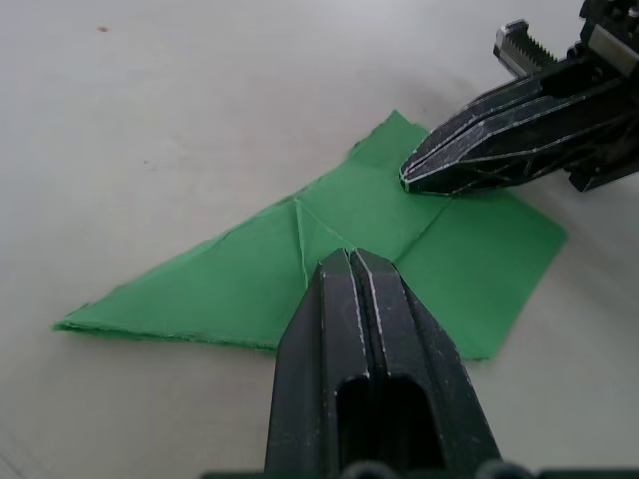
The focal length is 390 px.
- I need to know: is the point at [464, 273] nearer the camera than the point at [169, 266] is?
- No.
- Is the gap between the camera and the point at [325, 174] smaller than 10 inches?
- Yes.
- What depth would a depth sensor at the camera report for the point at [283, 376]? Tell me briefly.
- It's 2.4 inches away.
